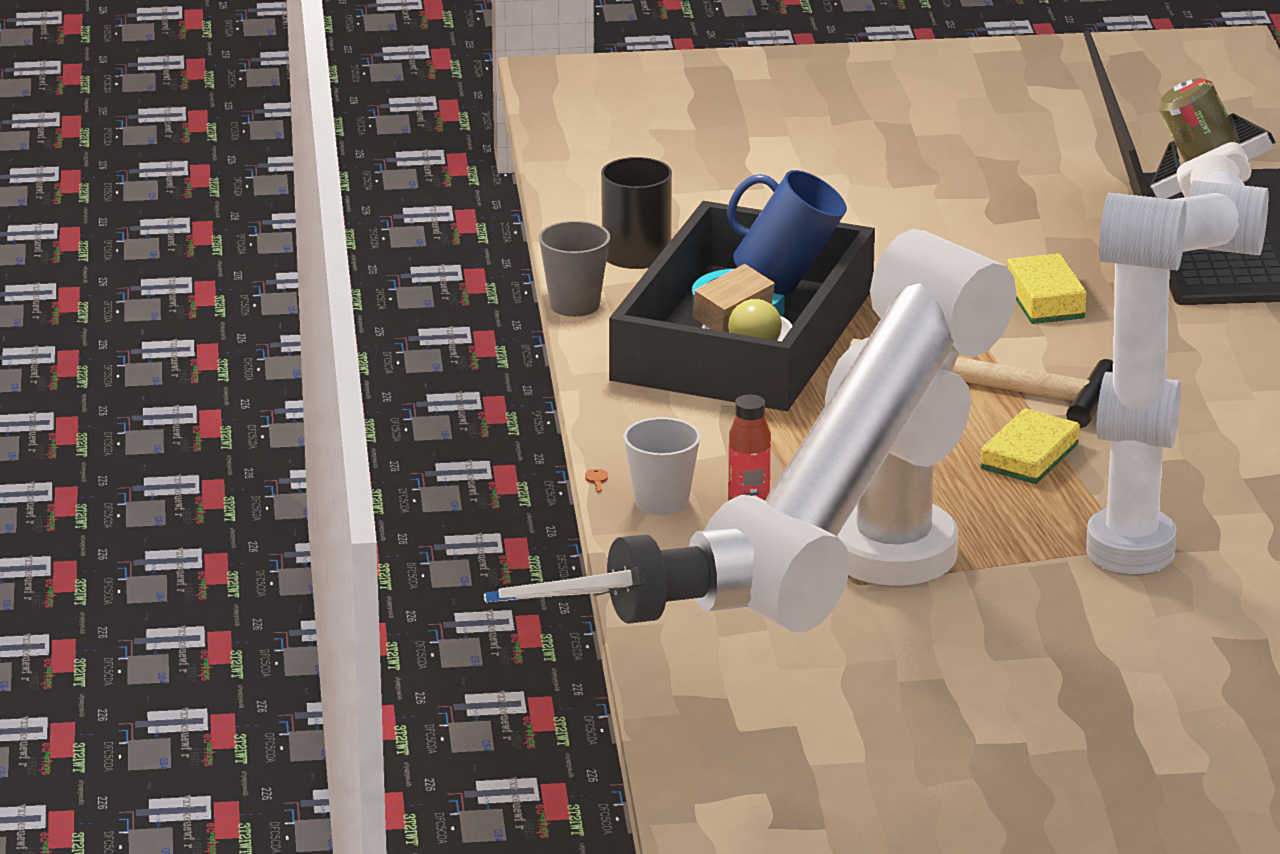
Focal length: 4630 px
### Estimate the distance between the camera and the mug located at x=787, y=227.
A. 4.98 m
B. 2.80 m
A

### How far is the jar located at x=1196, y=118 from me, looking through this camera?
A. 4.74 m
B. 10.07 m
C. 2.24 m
A

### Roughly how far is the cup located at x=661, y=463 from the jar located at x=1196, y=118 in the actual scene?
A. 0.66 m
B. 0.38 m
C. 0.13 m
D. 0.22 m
A

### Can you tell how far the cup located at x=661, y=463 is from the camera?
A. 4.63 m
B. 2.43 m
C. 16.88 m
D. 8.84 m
A

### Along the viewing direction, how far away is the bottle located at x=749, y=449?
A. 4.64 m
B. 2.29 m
A

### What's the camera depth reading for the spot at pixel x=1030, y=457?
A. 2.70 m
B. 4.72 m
B

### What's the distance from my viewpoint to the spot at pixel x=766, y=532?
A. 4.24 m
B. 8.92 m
A

